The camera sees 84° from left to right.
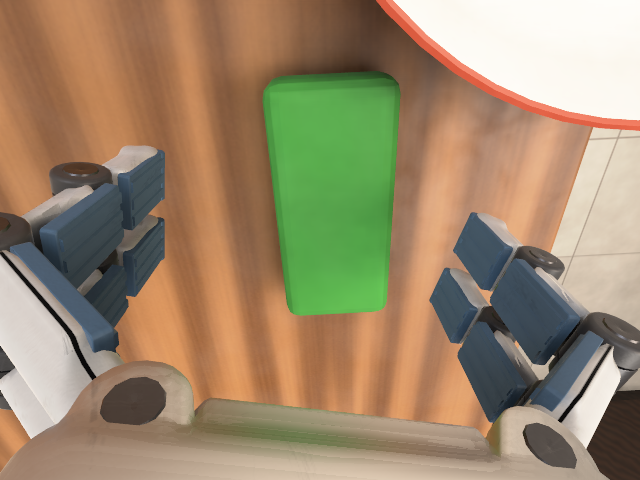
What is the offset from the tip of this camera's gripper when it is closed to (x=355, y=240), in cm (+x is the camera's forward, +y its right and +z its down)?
(3.3, 2.1, 0.3)

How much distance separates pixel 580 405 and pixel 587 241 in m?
1.391

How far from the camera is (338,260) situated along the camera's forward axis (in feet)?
0.617

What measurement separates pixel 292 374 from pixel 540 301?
0.214m

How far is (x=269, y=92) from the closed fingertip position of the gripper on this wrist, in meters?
0.062

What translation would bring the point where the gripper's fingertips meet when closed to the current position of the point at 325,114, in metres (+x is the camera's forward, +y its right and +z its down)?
(0.001, 0.005, -0.051)

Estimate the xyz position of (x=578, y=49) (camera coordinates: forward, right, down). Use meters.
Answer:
(0.143, 0.104, -0.077)

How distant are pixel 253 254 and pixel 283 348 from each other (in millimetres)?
84

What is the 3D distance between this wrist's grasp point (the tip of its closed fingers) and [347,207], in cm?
3.2

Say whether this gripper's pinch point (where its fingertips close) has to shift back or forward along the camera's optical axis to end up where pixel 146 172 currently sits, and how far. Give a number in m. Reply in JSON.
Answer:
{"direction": "back", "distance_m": 0.034}

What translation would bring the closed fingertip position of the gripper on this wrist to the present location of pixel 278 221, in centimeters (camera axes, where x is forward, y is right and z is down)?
(3.1, -1.8, -0.7)

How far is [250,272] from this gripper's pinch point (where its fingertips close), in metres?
0.092

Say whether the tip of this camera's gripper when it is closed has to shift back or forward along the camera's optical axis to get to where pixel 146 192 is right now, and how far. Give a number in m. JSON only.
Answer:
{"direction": "back", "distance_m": 0.031}

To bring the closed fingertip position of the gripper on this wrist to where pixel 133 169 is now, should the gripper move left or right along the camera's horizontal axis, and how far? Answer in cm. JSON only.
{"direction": "left", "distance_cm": 5.5}

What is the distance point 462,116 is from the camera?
0.182 metres

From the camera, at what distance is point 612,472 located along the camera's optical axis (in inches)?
51.29

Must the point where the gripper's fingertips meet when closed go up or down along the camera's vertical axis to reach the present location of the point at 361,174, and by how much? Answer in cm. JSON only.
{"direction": "up", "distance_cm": 2.8}

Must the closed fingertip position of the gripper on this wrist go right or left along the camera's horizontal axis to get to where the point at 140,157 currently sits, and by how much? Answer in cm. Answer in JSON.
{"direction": "left", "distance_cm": 5.7}

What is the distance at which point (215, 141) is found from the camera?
0.605ft

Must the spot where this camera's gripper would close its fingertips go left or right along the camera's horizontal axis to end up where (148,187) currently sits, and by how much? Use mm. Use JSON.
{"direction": "left", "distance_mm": 55}
